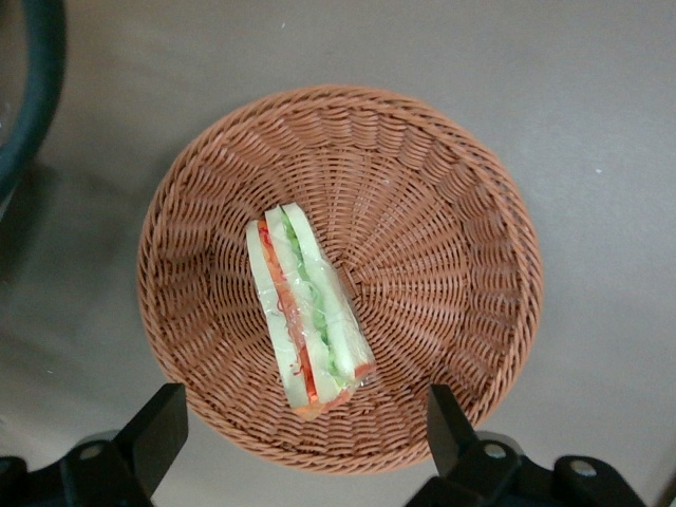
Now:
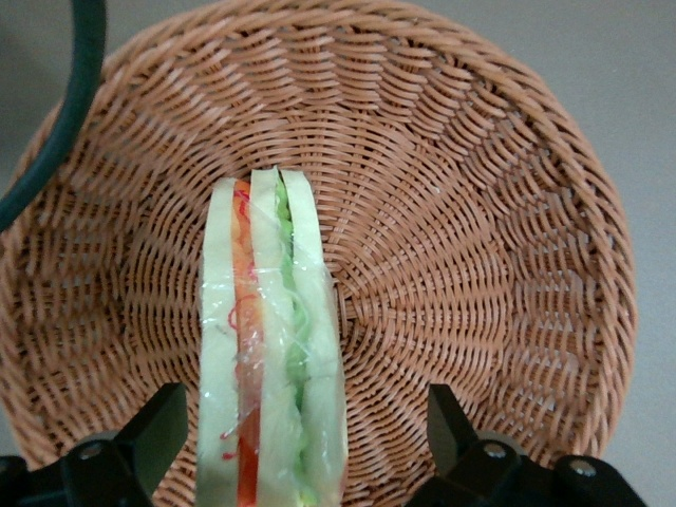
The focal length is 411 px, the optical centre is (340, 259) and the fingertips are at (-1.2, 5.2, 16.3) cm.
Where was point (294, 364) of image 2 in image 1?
[317, 320]
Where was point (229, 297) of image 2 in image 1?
[274, 295]
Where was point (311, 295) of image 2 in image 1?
[318, 279]
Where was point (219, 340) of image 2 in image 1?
[275, 319]
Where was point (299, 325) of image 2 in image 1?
[315, 299]
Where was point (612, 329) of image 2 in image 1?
[525, 297]
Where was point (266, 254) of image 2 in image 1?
[287, 263]
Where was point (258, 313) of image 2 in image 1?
[292, 299]
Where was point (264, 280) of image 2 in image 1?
[290, 279]
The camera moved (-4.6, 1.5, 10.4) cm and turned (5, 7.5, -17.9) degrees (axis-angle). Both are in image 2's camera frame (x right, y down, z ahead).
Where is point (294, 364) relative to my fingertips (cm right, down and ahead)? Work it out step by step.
Match in image 1: (317, 320)
Lens distortion: small
With the camera's turn undone = (317, 320) rotated by (-5, -7.5, 17.9) degrees = (238, 339)
Shift in x = 238 - 294 = -56 px
Pixels from centre = 238 - 340 = -102 px
Depth = (focal length * move right - pixels from centre * move ahead) / shift = (411 * (-4.6) - (-102) * 10.4) / (-56) = (-1890.6 - (-1060.8)) / (-56) = -829.8 / (-56) = 14.8 cm
Right of the camera = (x - centre x) * depth / focal length = (294 - 340) * 14.8 / 411 = -1.7 cm
Down from the camera = (y - centre y) * depth / focal length = (364 - 259) * 14.8 / 411 = 3.8 cm
From the fingertips = (right, down, depth) - fingertips = (-1.7, 3.8, 14.8) - (-1.2, 5.2, 16.3) = (-0.5, -1.4, -1.5) cm
Would the fingertips close on that exact spot? maybe
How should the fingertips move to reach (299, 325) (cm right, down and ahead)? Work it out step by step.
Match in image 1: (315, 299)
Lens distortion: small
With the camera's turn undone = (315, 299) rotated by (-5, -7.5, 17.9) degrees = (243, 318)
Shift in x = 243 - 299 = -56 px
Pixels from centre = 243 - 340 = -97 px
Depth = (focal length * move right - pixels from centre * move ahead) / shift = (411 * (-4.6) - (-97) * 10.4) / (-56) = (-1890.6 - (-1008.8)) / (-56) = -881.8 / (-56) = 15.7 cm
Right of the camera = (x - centre x) * depth / focal length = (299 - 340) * 15.7 / 411 = -1.6 cm
Down from the camera = (y - centre y) * depth / focal length = (325 - 259) * 15.7 / 411 = 2.5 cm
From the fingertips = (right, down, depth) - fingertips = (-1.6, 2.5, 15.7) - (-1.2, 5.2, 16.3) = (-0.4, -2.7, -0.6) cm
Would the fingertips close on that exact spot? no
